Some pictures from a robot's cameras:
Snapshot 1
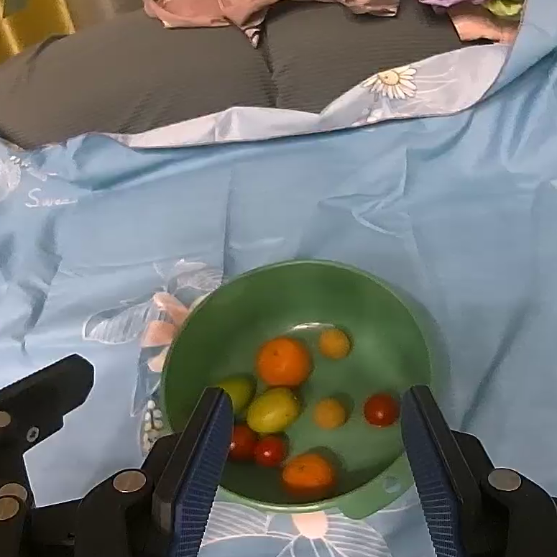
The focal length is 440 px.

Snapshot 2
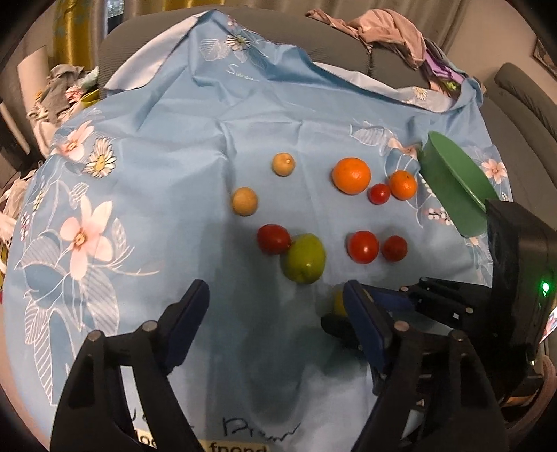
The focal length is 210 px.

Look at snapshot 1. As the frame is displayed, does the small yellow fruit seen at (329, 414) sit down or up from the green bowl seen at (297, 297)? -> down
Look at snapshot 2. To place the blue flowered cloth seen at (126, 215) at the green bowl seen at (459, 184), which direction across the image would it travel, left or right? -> right
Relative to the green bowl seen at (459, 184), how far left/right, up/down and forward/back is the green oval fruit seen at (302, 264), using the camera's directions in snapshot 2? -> left 22.1 cm, down 8.5 cm, back 4.6 cm
